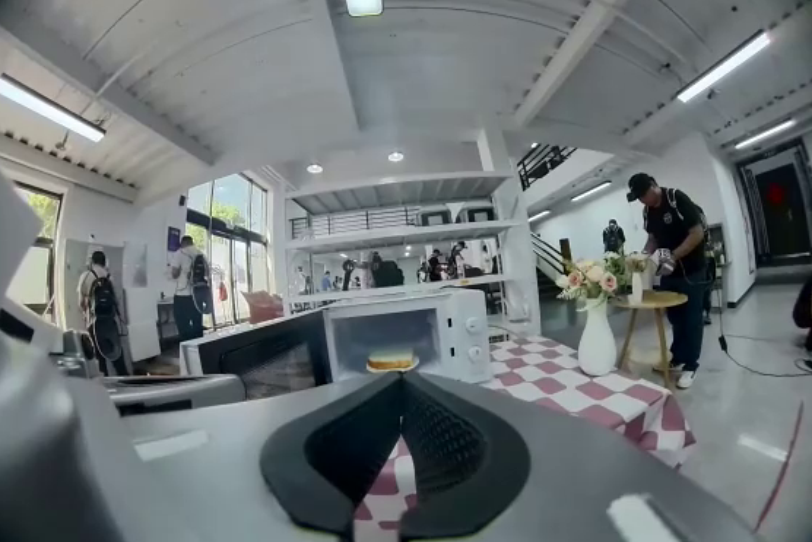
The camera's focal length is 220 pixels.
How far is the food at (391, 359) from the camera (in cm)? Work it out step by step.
Physical size: about 12.9 cm
Edges: (368, 359), (414, 359)
Size in the image = 414 - 368 = 46 px
Depth = focal length * physical size / size in the image = 220 * 12.9 / 46 = 61.7 cm
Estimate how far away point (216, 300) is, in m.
4.198
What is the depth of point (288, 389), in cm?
35.3
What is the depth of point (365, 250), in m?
2.275
